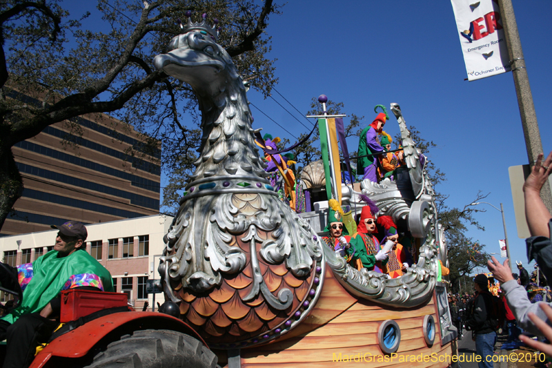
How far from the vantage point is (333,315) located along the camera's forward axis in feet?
11.0

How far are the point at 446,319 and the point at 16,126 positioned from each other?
8.03 metres

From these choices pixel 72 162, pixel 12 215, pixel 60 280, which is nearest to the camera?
pixel 60 280

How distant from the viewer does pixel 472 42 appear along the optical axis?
15.5 ft

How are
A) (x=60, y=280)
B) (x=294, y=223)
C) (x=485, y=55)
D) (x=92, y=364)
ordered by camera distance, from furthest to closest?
1. (x=485, y=55)
2. (x=294, y=223)
3. (x=60, y=280)
4. (x=92, y=364)

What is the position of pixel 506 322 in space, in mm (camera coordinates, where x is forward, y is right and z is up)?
(11258, 6576, -3932)

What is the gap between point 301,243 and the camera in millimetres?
3201

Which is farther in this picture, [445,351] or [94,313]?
[445,351]

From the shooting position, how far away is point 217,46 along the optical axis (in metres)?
3.34

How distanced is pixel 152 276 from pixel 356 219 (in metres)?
22.5

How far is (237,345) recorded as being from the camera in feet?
10.1

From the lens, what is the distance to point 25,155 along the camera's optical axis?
136 ft

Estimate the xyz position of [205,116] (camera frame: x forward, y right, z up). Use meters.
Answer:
(3.54, -0.63, 0.61)

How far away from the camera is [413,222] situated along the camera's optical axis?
495cm

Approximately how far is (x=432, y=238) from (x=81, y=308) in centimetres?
449

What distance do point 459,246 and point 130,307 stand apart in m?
31.0

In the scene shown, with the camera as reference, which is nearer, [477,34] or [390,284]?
[390,284]

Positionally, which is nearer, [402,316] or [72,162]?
[402,316]

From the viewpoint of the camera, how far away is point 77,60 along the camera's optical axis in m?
8.93

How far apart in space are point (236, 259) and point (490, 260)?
166cm

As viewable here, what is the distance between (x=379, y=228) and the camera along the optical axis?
5.93 meters

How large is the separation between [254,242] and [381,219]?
3.05 metres

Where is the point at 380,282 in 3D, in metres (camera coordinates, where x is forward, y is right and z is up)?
(3.69, 0.98, -0.92)
